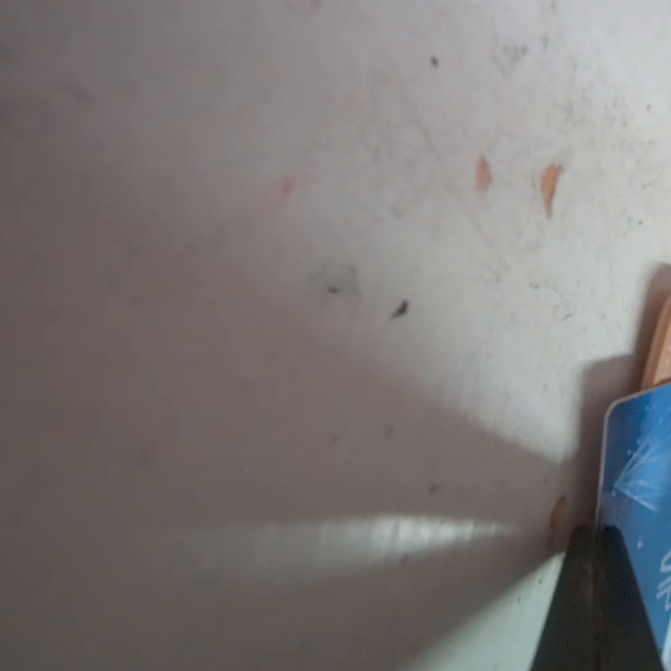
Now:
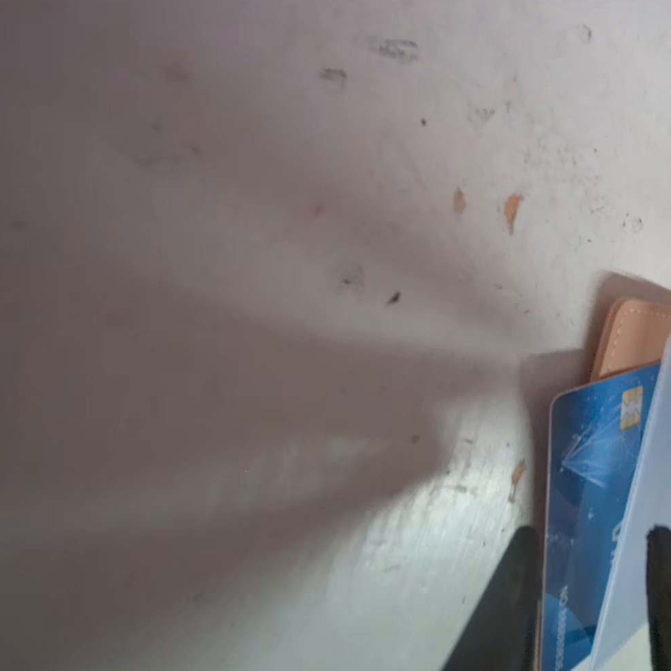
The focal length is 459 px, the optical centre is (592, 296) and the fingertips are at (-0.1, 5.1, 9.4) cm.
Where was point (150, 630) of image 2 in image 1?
out of view
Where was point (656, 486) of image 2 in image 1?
out of view
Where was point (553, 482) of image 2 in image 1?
[604, 508]
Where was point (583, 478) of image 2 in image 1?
[636, 502]
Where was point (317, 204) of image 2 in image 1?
[286, 180]
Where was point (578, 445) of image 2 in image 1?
[632, 463]
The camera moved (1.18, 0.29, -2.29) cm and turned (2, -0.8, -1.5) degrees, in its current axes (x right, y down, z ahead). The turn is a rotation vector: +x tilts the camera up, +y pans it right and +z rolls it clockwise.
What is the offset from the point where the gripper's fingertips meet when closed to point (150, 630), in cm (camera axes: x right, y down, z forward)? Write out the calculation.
Match in image 1: out of view, so can't triangulate
Estimated depth ≈ 7.4 cm
Right of the camera ≈ -7.2 cm
Down from the camera ≈ 5.1 cm
Offset = (right, down, depth) - fingertips = (-7.2, 5.1, 7.4) - (-0.1, 5.1, 9.4) = (-7.1, 0.0, -2.0) cm
If I closed now, would that point be between the fingertips? no
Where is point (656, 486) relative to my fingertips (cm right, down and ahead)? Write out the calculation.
Match in image 1: out of view, so can't triangulate
Estimated depth ≈ 14.1 cm
Right of the camera ≈ 2.0 cm
Down from the camera ≈ 5.5 cm
Offset = (right, down, depth) - fingertips = (2.0, 5.5, 14.1) - (-0.1, 5.1, 9.4) = (2.1, 0.4, 4.7) cm
If I closed now, would that point be between the fingertips? no
